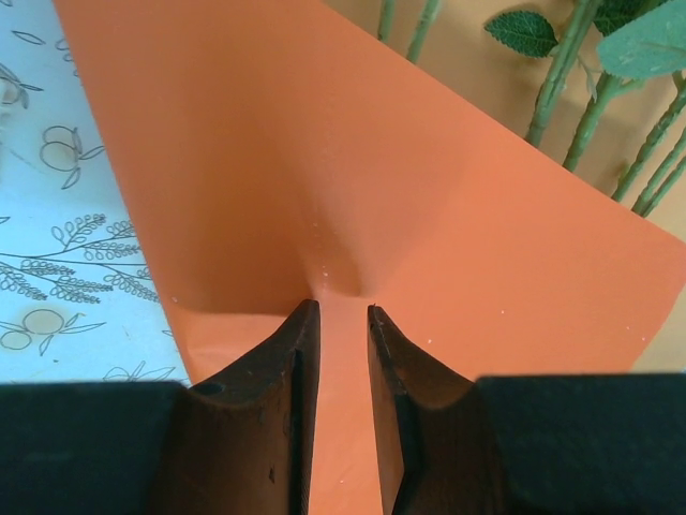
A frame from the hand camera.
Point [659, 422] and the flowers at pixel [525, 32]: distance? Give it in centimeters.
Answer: 17.3
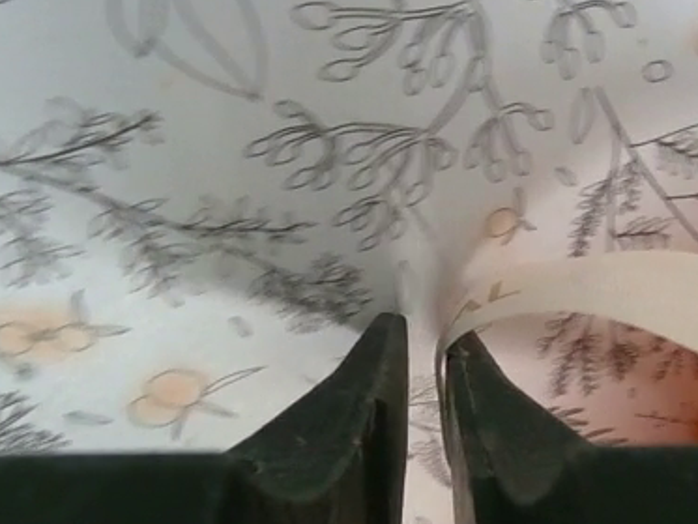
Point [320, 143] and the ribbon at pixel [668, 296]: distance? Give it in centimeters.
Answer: 9.5
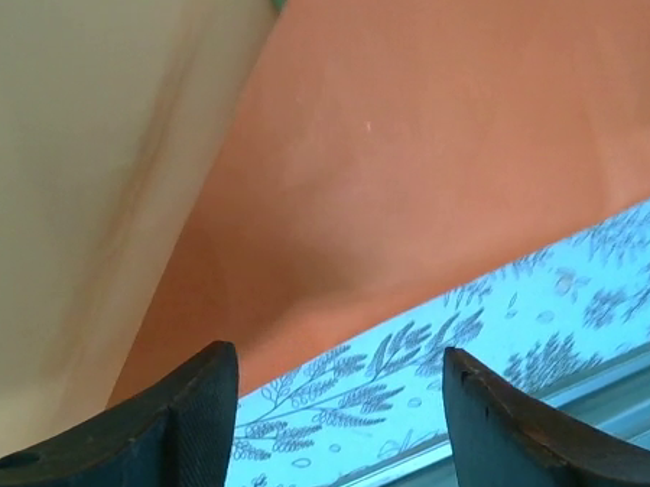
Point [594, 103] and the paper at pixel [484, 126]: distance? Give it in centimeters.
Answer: 4.8
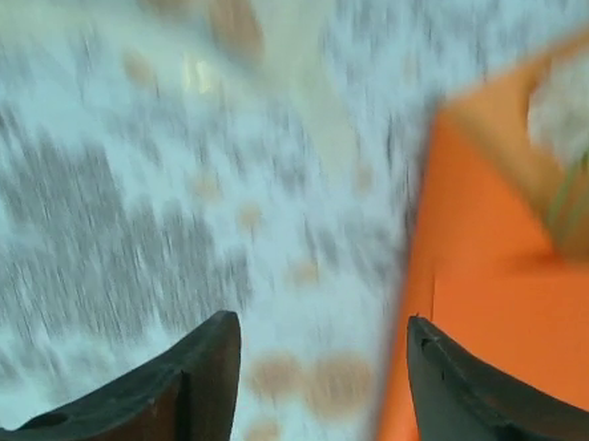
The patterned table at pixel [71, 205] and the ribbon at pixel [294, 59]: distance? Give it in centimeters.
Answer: 13.9
